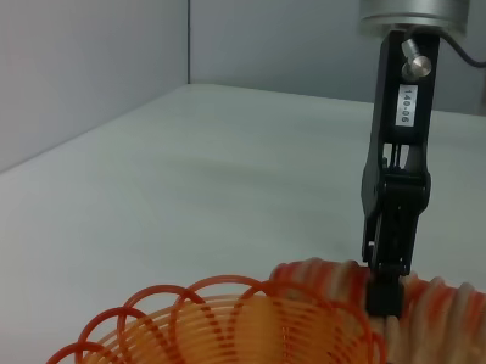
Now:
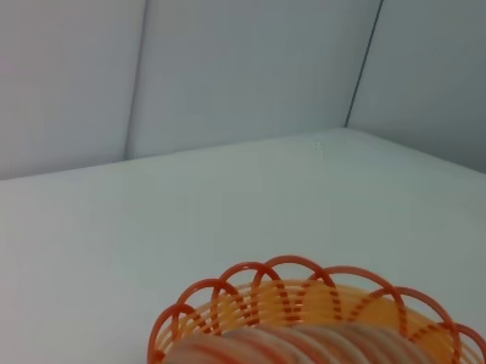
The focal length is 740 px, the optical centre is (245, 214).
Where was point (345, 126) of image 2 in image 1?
[188, 82]
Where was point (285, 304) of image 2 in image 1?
[158, 336]
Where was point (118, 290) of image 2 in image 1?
out of view
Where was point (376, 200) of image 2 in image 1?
[235, 163]
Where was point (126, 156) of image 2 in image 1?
out of view
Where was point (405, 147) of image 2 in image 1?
[252, 92]
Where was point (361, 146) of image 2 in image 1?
[209, 104]
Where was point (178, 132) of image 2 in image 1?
[12, 147]
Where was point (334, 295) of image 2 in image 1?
[205, 308]
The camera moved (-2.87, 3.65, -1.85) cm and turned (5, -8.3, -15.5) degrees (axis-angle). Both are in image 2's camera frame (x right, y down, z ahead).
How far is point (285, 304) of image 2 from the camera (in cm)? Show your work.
In image 1: (158, 336)
Lens distortion: small
With the camera's turn undone = (158, 336) rotated by (-5, 8.3, 15.5) degrees = (225, 388)
Shift in y = 388 − 304 = 84 px
Pixels from centre = 388 − 214 = 174 px
Depth = (focal length × move down − pixels from centre × move ahead) / shift = (740 × 3.65 − 174 × (-1.85)) / 84 = (2701 − (-321.9)) / 84 = 3022.9 / 84 = 36.0 cm
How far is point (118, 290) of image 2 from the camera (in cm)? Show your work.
In image 1: out of view, so can't triangulate
Estimated depth ≈ 41.1 cm
